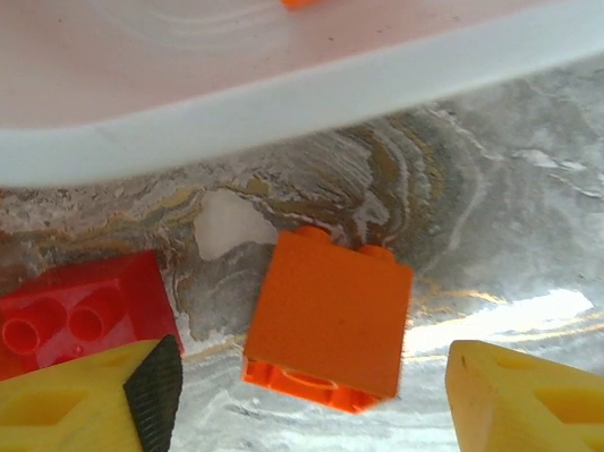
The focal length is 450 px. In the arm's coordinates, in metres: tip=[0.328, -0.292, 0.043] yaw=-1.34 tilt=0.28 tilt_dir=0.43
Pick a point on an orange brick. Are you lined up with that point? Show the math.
Orange brick: at (329, 317)
Going straight down, the gripper lands at: (309, 366)
Offset right in the picture: about 0.004 m
Offset up in the picture: about 0.008 m
Picture right, in the arm's axes = (cos(yaw), sin(yaw)) = (cos(-1.34), sin(-1.34)) = (0.229, -0.973)
Picture up, in the arm's axes = (-sin(yaw), cos(yaw)) = (0.973, 0.229)
Move = offset right * picture right + offset up * picture up = 0.004 * (0.229, -0.973) + 0.008 * (0.973, 0.229) = (0.009, -0.002) m
New position = tip + move = (0.328, -0.292) + (0.009, -0.002) = (0.337, -0.294) m
Length of the move = sqrt(0.009^2 + (-0.002)^2) = 0.009 m
Lined up (within 0.02 m)? 0.009 < 0.02, so yes
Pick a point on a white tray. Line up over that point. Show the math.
White tray: at (389, 74)
Going straight down, the gripper lands at: (309, 366)
Offset right in the picture: about 0.011 m
Offset up in the picture: about 0.055 m
Picture right, in the arm's axes = (cos(yaw), sin(yaw)) = (cos(-1.34), sin(-1.34)) = (0.229, -0.973)
Picture up, in the arm's axes = (-sin(yaw), cos(yaw)) = (0.973, 0.229)
Move = offset right * picture right + offset up * picture up = 0.011 * (0.229, -0.973) + 0.055 * (0.973, 0.229) = (0.056, 0.002) m
New position = tip + move = (0.328, -0.292) + (0.056, 0.002) = (0.384, -0.290) m
Length of the move = sqrt(0.056^2 + 0.002^2) = 0.056 m
Lined up before moving (within 0.02 m)? 0.056 >= 0.02, so no
